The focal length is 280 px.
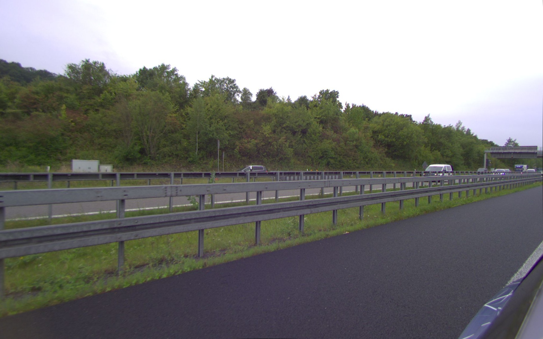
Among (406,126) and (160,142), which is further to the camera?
(406,126)

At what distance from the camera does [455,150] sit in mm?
75094

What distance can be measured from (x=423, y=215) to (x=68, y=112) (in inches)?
1627

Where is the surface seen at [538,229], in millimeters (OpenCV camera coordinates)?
(6694, 1506, 6943)

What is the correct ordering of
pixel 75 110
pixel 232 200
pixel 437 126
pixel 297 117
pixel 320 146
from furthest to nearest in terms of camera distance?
pixel 437 126
pixel 297 117
pixel 320 146
pixel 75 110
pixel 232 200

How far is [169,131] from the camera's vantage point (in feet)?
137

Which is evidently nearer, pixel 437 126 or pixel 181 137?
pixel 181 137

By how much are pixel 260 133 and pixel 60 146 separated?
25248 mm

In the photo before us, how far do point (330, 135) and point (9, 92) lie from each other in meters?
47.9

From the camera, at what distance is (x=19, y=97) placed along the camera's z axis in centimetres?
3760

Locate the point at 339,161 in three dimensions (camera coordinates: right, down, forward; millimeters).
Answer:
(12217, -864, 48035)

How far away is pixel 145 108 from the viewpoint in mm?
33758

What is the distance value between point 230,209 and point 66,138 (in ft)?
114

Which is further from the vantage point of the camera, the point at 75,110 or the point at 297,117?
the point at 297,117

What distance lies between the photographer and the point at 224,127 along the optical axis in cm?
4137

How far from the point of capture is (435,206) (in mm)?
10349

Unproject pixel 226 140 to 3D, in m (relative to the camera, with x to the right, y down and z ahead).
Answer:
(-5.58, -3.41, 38.17)

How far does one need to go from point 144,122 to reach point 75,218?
33.5 m

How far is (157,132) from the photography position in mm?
36413

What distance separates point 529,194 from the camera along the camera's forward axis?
649 inches

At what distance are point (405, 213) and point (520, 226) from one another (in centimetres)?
269

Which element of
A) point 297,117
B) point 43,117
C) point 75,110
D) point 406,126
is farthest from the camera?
point 406,126

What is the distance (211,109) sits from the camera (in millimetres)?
39775
